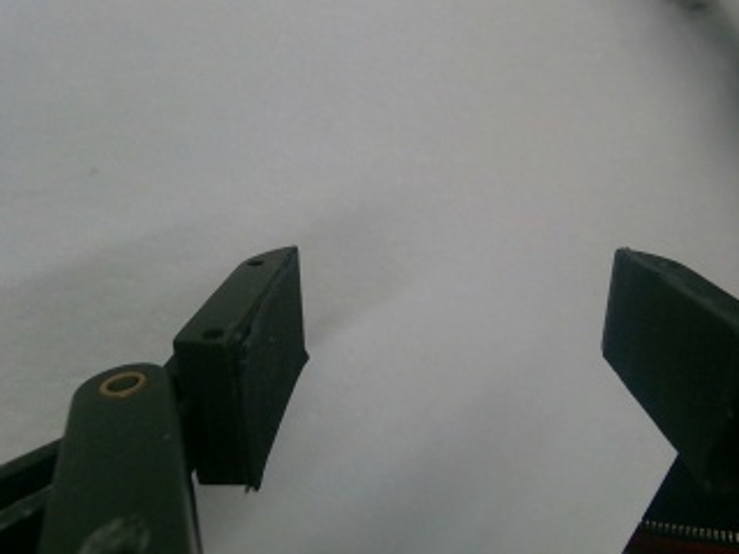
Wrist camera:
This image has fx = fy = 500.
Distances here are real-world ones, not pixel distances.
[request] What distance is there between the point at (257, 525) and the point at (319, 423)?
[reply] approx. 1.1 in
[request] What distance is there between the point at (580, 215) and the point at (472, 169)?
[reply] approx. 2.2 in
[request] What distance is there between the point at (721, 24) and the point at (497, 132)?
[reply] approx. 10.6 in
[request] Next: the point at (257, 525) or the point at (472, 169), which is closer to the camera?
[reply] the point at (257, 525)
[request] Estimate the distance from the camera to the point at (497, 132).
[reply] approx. 8.1 in
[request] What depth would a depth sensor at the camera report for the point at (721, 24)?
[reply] approx. 13.4 in
